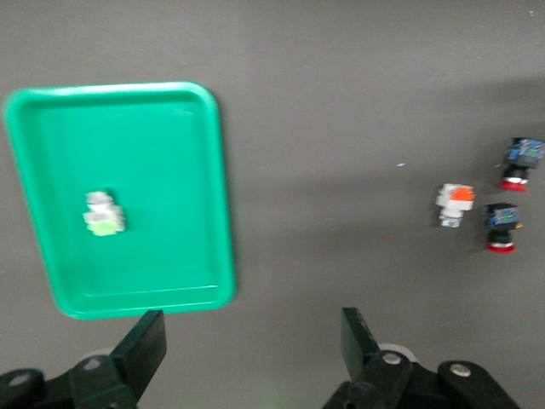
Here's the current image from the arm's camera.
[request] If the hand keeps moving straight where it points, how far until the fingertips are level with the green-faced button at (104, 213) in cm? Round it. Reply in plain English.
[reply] 29 cm from the fingertips.
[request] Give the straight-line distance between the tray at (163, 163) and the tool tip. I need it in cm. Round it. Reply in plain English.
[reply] It measures 36 cm.
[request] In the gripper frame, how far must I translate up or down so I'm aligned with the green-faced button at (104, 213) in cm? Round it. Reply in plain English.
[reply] Nudge it 3 cm up.
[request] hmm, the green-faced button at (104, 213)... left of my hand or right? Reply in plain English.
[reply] Left!
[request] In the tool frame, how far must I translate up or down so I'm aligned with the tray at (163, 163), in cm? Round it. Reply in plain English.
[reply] Go 10 cm up.
